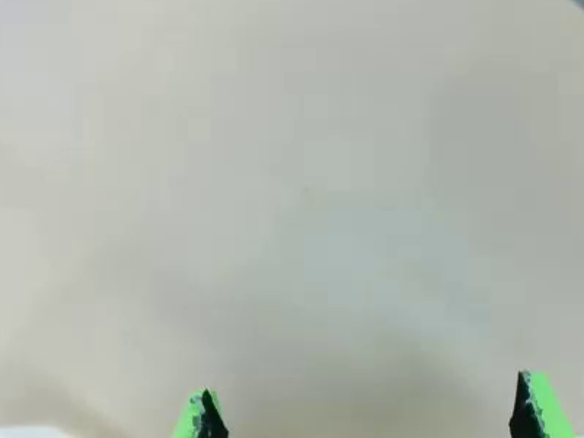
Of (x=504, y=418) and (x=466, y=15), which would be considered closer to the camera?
(x=504, y=418)

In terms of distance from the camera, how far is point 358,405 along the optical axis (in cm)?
23.3

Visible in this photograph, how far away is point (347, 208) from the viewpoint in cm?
25.1

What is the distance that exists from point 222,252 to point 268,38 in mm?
114

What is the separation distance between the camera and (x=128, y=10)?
0.270 meters

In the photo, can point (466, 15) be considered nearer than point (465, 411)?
No

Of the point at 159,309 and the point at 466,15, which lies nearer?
the point at 159,309

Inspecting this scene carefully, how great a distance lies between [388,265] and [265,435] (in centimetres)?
9.8

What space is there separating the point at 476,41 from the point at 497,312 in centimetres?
14.8

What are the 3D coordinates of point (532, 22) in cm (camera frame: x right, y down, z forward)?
(13.8, -11.9, 27.6)

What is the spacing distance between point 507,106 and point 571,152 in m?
0.044

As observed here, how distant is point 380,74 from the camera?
0.869 ft

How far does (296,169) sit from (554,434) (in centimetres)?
17.9

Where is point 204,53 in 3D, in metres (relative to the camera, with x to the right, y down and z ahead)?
(-0.046, -0.086, 0.265)

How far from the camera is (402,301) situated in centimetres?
24.2

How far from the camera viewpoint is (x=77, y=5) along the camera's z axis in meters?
0.271

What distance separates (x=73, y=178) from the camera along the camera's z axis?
251 mm

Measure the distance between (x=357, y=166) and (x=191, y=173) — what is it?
0.263 feet

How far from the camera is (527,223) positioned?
25.1 centimetres

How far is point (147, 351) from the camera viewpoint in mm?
236

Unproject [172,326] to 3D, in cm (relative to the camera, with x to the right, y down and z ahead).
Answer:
(-5.6, 4.9, 23.8)
